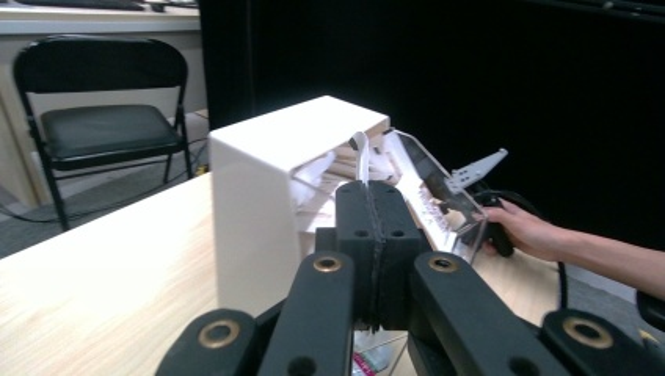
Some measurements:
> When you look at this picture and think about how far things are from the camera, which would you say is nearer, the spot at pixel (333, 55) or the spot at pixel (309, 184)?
The spot at pixel (309, 184)
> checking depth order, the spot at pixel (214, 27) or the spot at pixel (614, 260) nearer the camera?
The spot at pixel (614, 260)
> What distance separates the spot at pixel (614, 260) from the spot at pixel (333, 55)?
117.5 centimetres
